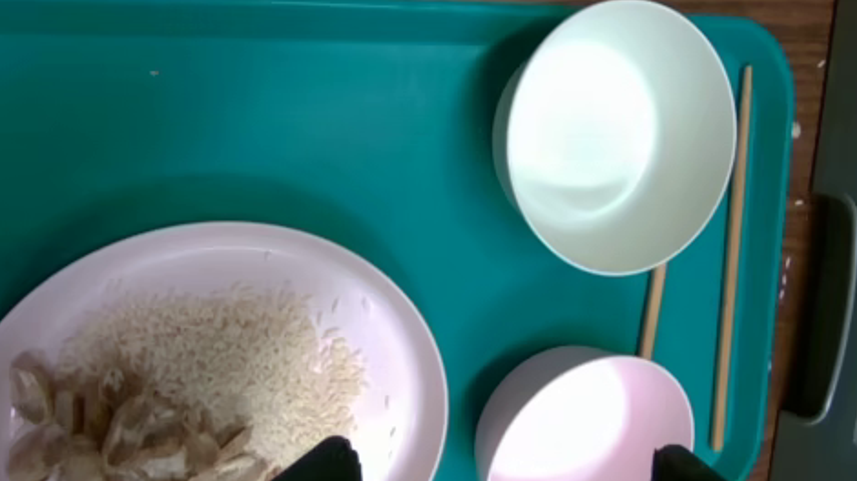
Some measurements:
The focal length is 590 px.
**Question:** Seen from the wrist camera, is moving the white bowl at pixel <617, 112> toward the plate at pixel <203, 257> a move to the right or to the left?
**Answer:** Left.

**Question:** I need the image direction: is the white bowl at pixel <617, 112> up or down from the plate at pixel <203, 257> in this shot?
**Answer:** Up.

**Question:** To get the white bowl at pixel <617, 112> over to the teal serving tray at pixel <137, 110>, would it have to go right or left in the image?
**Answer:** Left.

